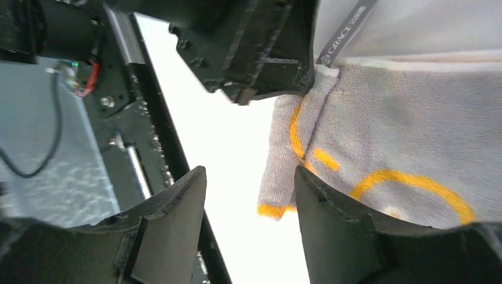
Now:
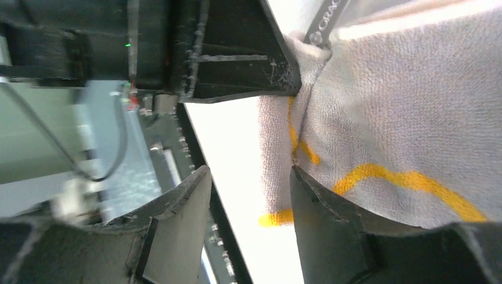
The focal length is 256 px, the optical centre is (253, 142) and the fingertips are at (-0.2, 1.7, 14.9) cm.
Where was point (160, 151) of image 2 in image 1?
[120, 146]
